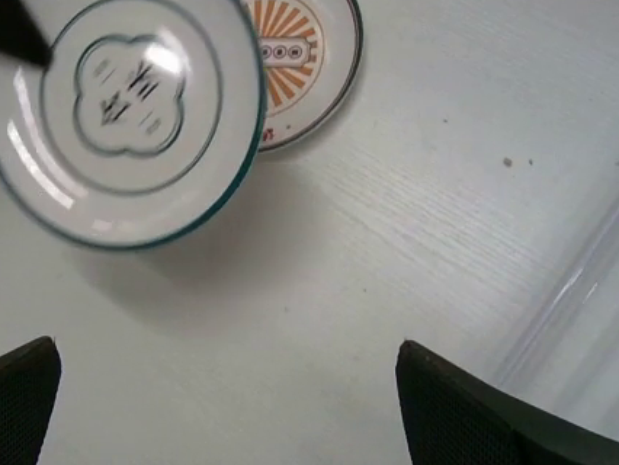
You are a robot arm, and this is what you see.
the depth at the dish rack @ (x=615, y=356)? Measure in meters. 0.383 m
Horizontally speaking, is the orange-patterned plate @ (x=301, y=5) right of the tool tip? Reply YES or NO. YES
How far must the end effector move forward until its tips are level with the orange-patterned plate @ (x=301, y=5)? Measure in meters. 0.402 m
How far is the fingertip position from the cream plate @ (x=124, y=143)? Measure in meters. 0.230 m
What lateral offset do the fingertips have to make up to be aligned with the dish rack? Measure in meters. right: 0.252 m
